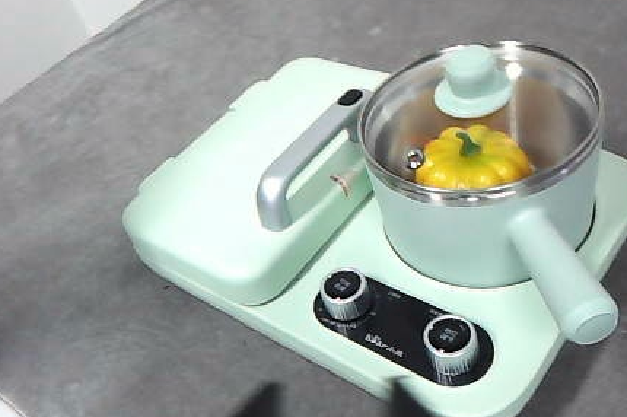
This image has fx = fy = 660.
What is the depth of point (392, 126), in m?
0.47
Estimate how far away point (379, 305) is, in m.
0.46
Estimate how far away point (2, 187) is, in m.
0.78
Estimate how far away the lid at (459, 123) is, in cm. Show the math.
Actual span ≈ 15.4 cm
Opposite edges: (360, 133), (601, 111)
Apparent span = √((601 − 360)² + (133 − 111)²) = 242 px
Distance = focal length × actual span / apparent span = 660 × 15.4 / 242 = 42.0 cm
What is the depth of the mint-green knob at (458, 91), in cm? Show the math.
Actual span ≈ 4.4 cm
Opposite edges: (436, 105), (497, 67)
Apparent span = √((497 − 436)² + (105 − 67)²) = 72 px
Distance = focal length × actual span / apparent span = 660 × 4.4 / 72 = 40.3 cm
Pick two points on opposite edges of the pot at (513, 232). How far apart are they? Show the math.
Actual span ≈ 17.1 cm
Opposite edges: (430, 275), (516, 43)
Apparent span = √((516 − 430)² + (275 − 43)²) = 247 px
